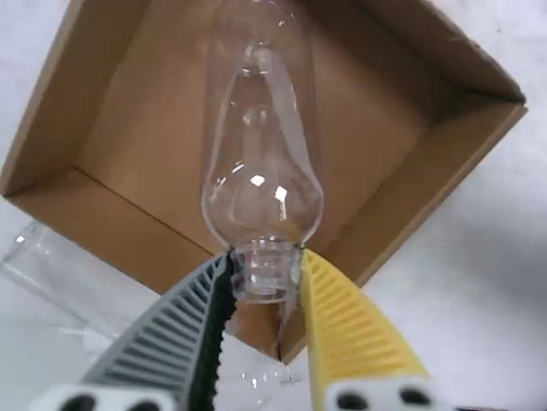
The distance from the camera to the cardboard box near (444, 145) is 0.171 m.
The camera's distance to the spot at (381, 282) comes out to 0.227 m.
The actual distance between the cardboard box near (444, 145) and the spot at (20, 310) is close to 0.263 m.
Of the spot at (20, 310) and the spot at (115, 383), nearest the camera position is the spot at (115, 383).
